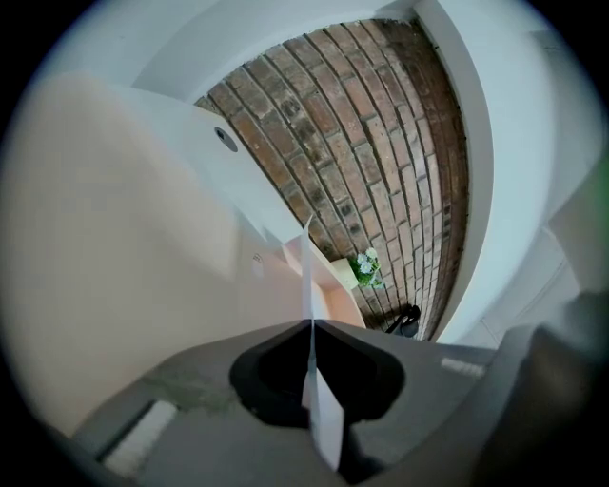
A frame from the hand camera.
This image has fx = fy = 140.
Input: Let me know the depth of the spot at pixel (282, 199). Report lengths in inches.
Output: approx. 15.3 in
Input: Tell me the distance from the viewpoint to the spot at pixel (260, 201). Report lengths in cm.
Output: approx. 25.2 cm
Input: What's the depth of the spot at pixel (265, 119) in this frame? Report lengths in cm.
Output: approx. 27.9 cm
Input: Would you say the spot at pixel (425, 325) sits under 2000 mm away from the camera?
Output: yes
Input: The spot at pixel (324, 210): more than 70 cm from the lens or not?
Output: no
